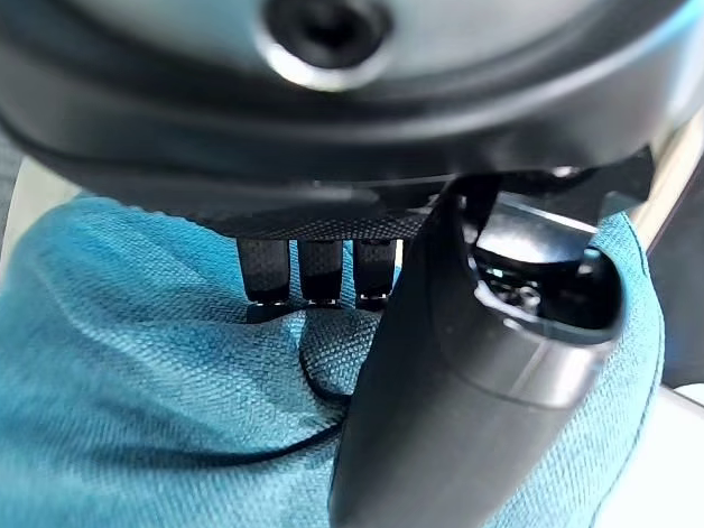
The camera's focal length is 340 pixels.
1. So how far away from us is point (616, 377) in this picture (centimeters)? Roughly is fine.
11 centimeters
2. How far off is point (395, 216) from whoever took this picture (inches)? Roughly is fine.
3 inches
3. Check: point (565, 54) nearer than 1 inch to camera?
nope
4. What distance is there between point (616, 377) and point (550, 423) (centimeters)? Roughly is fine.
8 centimeters
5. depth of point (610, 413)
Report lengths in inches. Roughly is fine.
4 inches
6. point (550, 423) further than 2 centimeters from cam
yep
